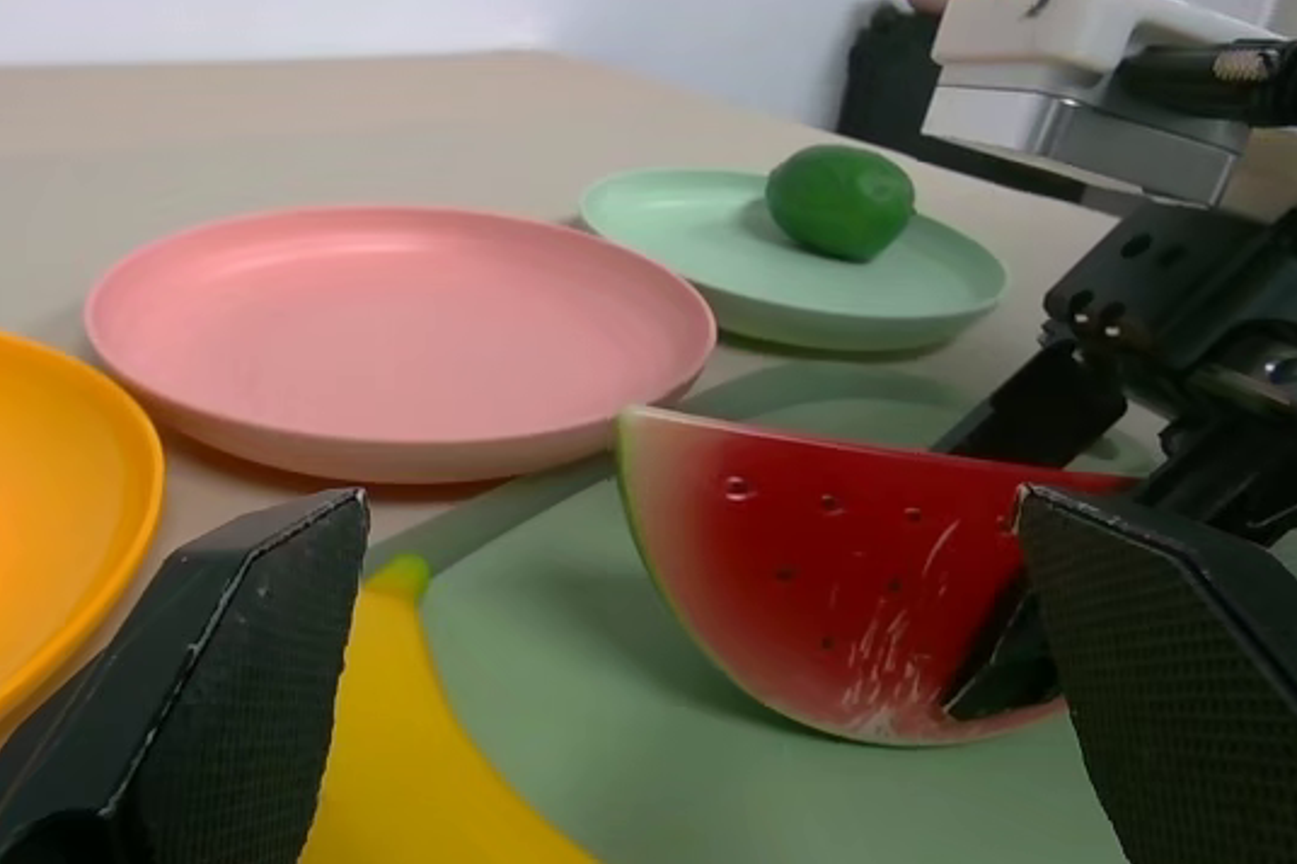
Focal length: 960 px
To grasp the green fruit, the gripper must open about seven centimetres.
From the viewpoint of this photo, the green fruit is forty-six centimetres away.
